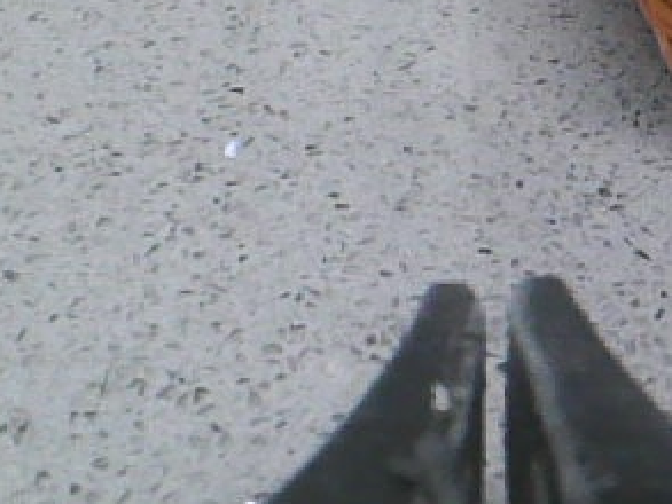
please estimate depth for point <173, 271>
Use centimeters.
Estimated at 18.9 cm.

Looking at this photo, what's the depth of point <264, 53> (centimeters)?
Approximately 23.4 cm.

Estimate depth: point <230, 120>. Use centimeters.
About 21.8 cm from the camera.

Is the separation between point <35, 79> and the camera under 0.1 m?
no

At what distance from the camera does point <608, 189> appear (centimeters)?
It's roughly 20.3 cm from the lens.

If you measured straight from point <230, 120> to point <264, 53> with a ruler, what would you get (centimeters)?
It comes to 2.3 cm.

